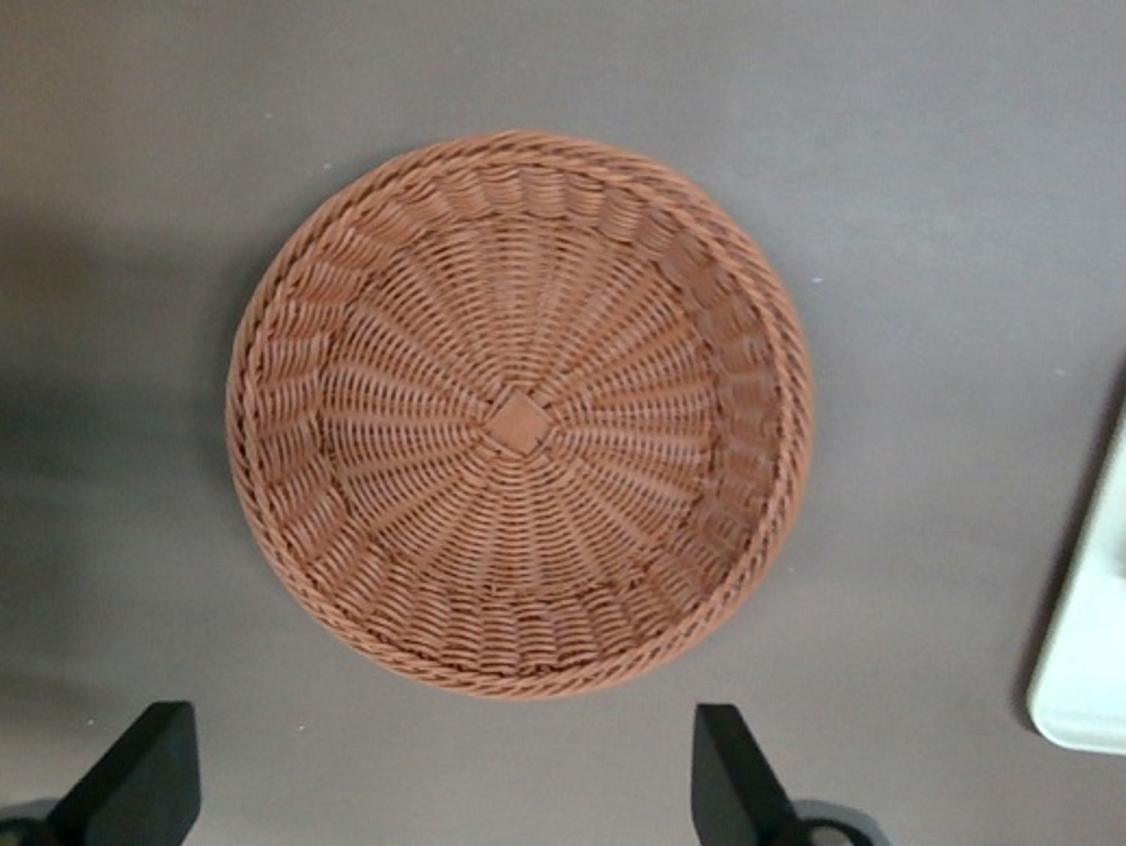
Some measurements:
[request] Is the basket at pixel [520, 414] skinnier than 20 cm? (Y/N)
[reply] N
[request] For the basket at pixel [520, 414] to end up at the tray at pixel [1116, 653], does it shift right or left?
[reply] Right
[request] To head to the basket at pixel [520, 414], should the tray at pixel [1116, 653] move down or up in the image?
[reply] Up
